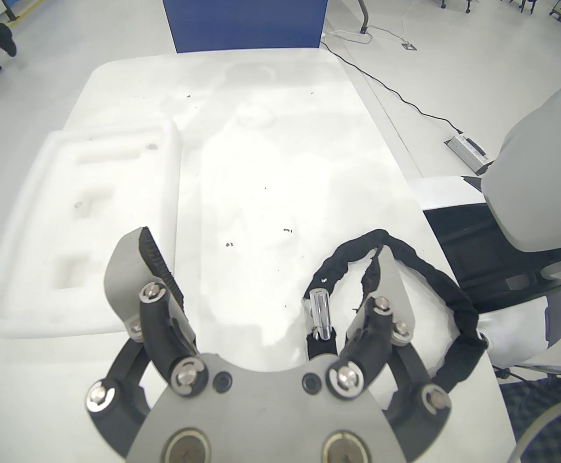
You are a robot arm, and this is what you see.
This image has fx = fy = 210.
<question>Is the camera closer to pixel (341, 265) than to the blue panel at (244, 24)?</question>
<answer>yes</answer>
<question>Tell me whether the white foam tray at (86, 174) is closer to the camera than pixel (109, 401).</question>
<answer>no</answer>
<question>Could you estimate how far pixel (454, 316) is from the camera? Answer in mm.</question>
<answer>239</answer>
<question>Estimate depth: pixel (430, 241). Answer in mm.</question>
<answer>285</answer>
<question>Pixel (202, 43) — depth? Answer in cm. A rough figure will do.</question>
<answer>54</answer>
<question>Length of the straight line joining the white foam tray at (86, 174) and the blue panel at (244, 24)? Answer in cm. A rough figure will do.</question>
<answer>54</answer>
